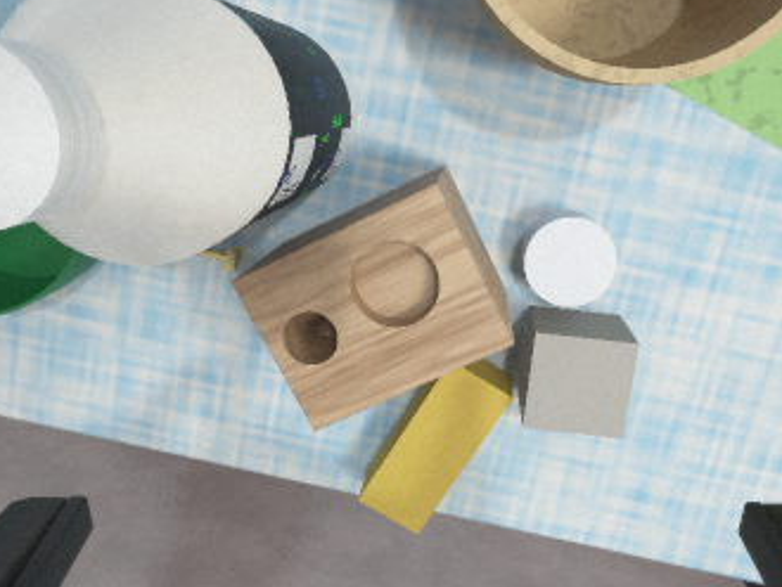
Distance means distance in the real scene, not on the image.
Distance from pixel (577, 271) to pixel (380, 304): 0.08 m
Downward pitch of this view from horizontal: 74 deg
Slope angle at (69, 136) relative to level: 89 deg
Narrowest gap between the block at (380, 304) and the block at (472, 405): 0.01 m
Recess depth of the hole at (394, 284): 0.01 m
